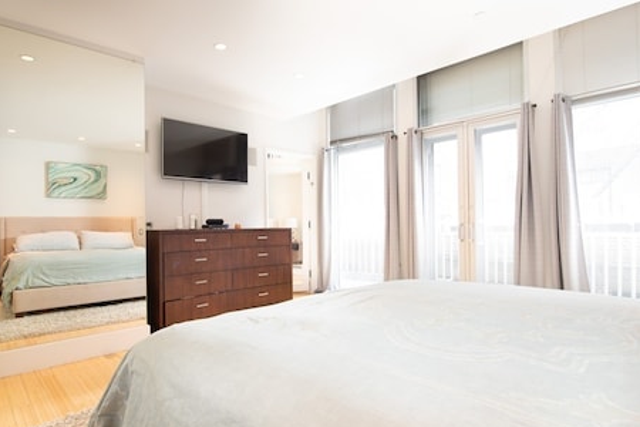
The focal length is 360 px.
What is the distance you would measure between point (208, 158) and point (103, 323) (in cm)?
210

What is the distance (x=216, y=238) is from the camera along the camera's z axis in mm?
3628

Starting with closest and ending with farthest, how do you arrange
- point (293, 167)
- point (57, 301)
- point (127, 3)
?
point (127, 3) < point (57, 301) < point (293, 167)

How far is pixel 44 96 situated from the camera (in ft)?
9.01

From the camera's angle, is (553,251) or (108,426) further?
(553,251)

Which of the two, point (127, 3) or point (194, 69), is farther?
point (194, 69)

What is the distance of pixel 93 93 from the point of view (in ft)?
9.72

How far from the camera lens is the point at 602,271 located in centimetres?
335

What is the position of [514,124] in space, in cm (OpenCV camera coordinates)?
(199, -92, 391)

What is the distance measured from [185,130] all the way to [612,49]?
413 cm

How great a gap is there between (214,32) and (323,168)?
2.85 metres

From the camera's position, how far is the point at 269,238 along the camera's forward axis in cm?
409

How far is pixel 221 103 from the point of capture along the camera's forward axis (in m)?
4.36

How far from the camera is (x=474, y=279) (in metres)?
4.00

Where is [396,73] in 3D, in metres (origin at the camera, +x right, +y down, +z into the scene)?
(0.73, -1.39, 3.67)

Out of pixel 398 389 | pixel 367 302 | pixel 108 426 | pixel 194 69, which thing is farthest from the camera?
pixel 194 69

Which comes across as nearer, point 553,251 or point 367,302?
point 367,302

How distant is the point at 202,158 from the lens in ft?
13.4

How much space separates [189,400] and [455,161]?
158 inches

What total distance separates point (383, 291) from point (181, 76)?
3.01 meters

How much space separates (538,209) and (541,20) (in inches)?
65.2

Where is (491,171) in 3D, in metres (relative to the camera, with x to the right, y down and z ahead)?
(1.83, -0.45, 4.04)

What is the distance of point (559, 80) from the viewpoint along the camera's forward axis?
359cm
